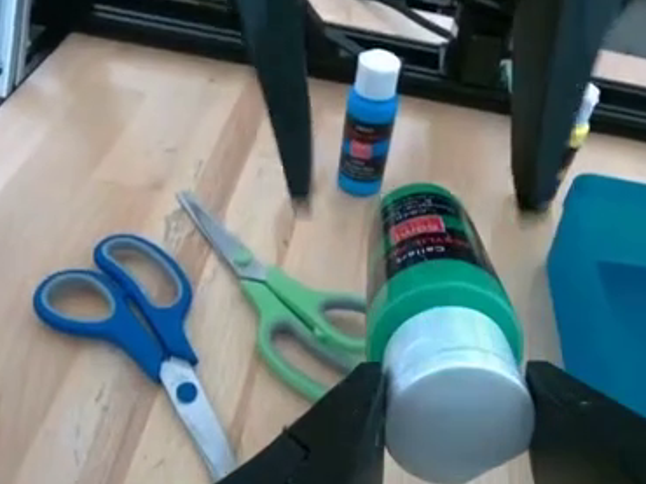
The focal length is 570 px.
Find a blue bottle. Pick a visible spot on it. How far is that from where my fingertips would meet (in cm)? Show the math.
Where the fingertips would meet: at (451, 384), depth ≈ 10.9 cm
Blue bottle: at (372, 98), depth ≈ 36.4 cm
Ahead = object depth - fingertip depth = 36.4 - 10.9 = 25.5 cm
Right of the fingertips ≈ -2.6 cm
Down from the fingertips ≈ -14.0 cm
Total distance = sqrt(ahead^2 + right^2 + down^2) = sqrt(25.5^2 + (-2.6)^2 + (-14.0)^2) = 29.2 cm
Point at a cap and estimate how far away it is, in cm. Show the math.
Location: (458, 399)
Edges: (457, 307), (461, 482)
Span in pixels = sqrt((461 - 457)^2 + (482 - 307)^2) = 175 px
Actual span ≈ 3.2 cm
Depth = focal length * actual span / span in pixels = 570 * 3.2 / 175 = 10.4 cm
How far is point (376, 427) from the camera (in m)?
0.086
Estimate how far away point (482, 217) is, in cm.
43.1
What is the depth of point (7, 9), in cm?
42.4
